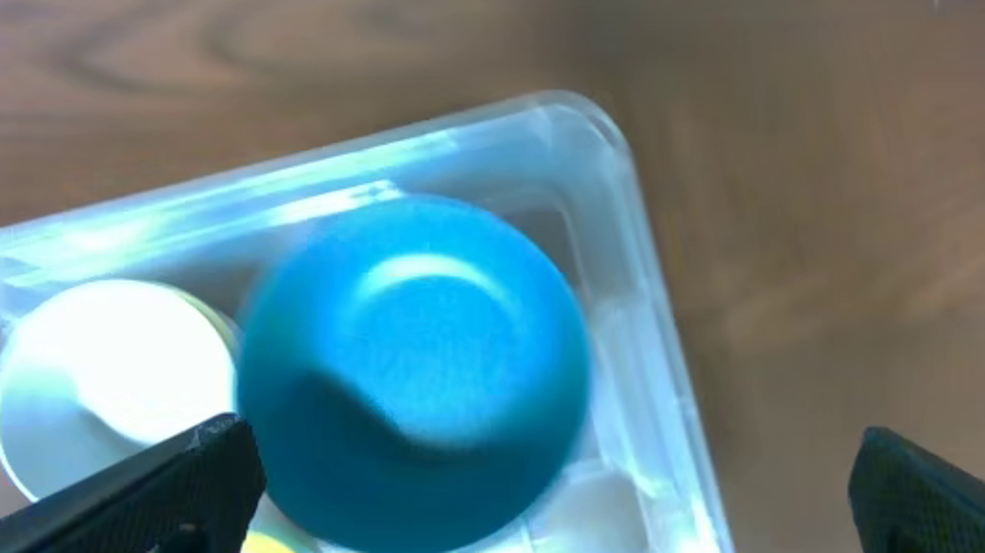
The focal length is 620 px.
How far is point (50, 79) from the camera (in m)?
0.401
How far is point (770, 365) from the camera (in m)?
0.395
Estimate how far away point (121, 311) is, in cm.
32.2
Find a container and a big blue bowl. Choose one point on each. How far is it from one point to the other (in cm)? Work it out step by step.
Container: pixel (527, 157), depth ≈ 31.1 cm
Big blue bowl: pixel (413, 357), depth ≈ 33.3 cm
Difference across the image ≈ 12.2 cm
Depth difference = 33.3 − 31.1 = 2.2 cm
Total distance = √(difference across the image² + depth difference²) = √(12.2² + 2.2²) = 12.4 cm
